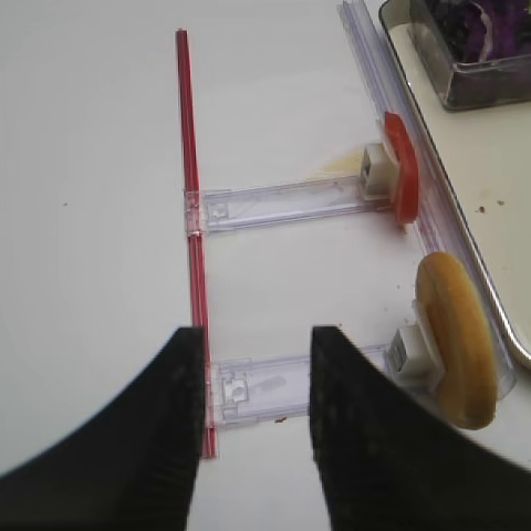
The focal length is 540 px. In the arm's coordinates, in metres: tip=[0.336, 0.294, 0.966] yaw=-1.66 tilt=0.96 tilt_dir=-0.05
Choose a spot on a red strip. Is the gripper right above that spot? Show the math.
Red strip: at (198, 288)
Going straight down, the gripper lands at: (277, 506)
Gap right in the image ≈ -0.050 m
Gap up in the image ≈ 0.136 m
Image right, in the arm's axes = (cos(yaw), sin(yaw)) = (cos(-1.66), sin(-1.66)) = (-0.089, -0.996)
Image up, in the arm's axes = (-sin(yaw), cos(yaw)) = (0.996, -0.089)
Move = gap right × image right + gap up × image up = -0.050 × (-0.089, -0.996) + 0.136 × (0.996, -0.089) = (0.140, 0.038) m
Goal = tip + move = (0.336, 0.294) + (0.140, 0.038) = (0.476, 0.332) m
Distance to move = √(0.140² + 0.038²) = 0.145 m
Lined up (within 0.02 m)? 0.145 ≥ 0.02, so no
